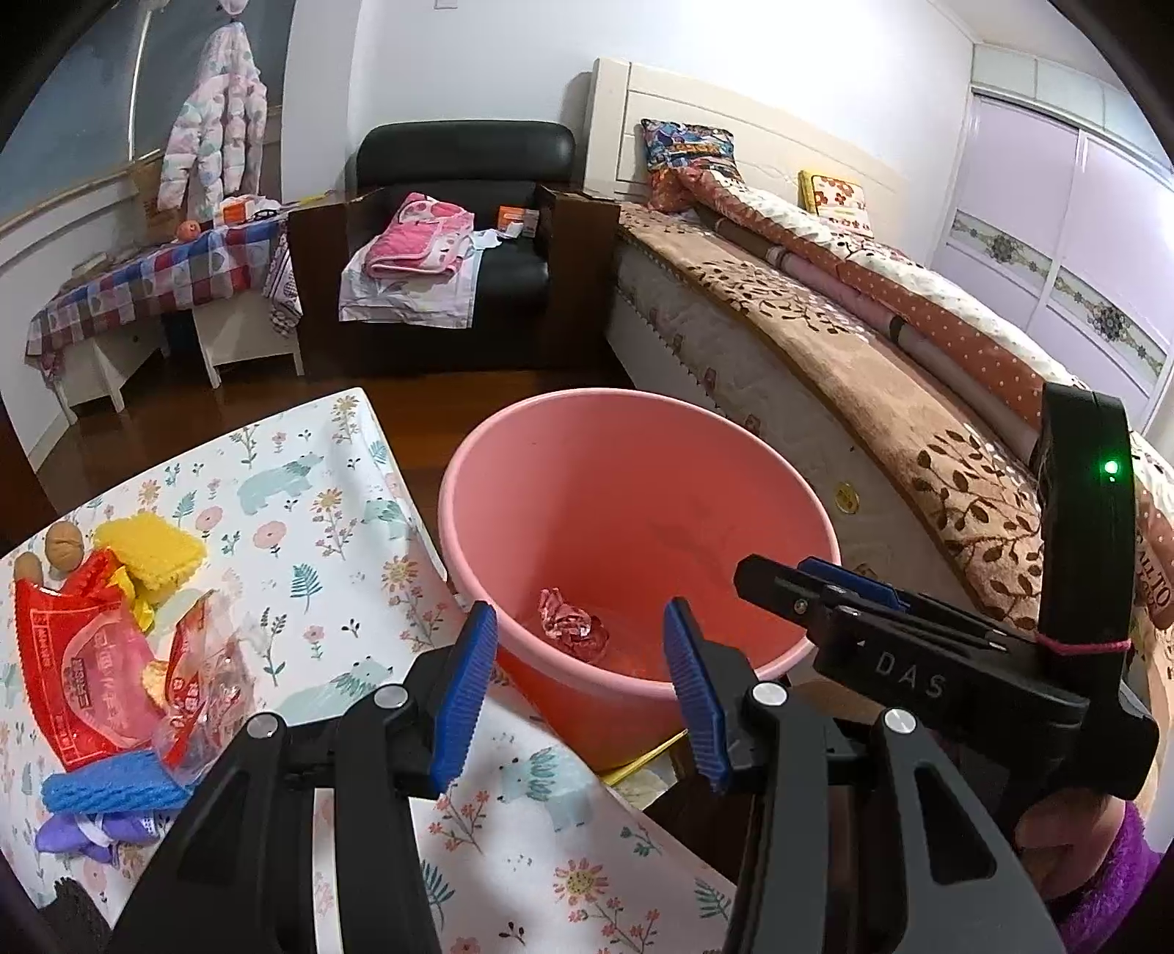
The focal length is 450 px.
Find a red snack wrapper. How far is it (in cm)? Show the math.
Position in the image: (569, 627)
Endpoints: (538, 604), (605, 651)
Size in the image = √((605 - 538)² + (651 - 604)²) = 82 px
Real size ≈ 7.0 cm
Depth = focal length · real size / size in the image = 450 · 7.0 / 82 = 38.4 cm
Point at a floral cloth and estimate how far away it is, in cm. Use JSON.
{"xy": [532, 856], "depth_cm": 13.3}
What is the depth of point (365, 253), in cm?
99.1
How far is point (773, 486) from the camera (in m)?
0.288
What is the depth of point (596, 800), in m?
0.149
